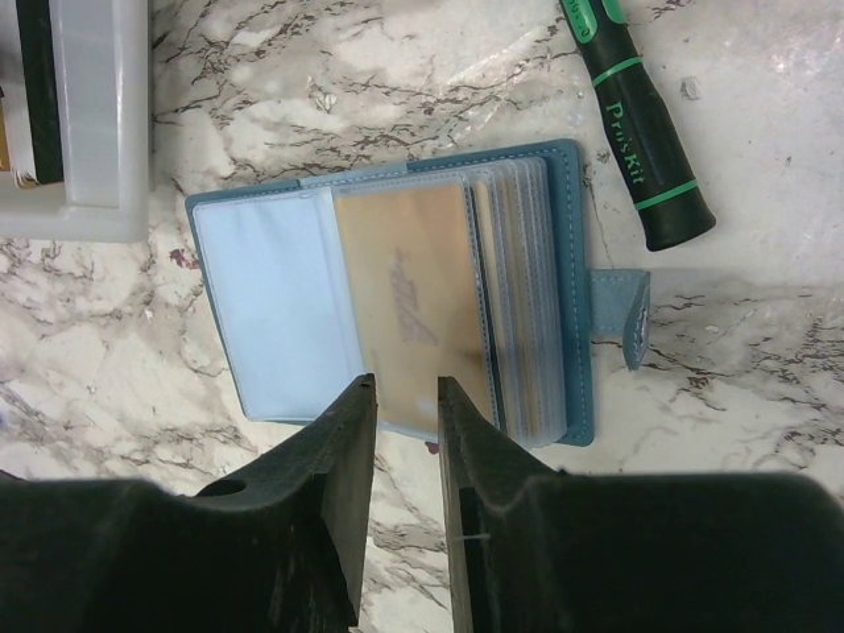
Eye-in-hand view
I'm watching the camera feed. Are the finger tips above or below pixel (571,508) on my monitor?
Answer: above
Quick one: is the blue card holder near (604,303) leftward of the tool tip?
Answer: no
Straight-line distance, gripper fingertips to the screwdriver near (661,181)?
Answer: 8.8 cm
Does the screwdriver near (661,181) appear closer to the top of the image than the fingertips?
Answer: yes
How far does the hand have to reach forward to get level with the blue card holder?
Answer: 2.8 cm
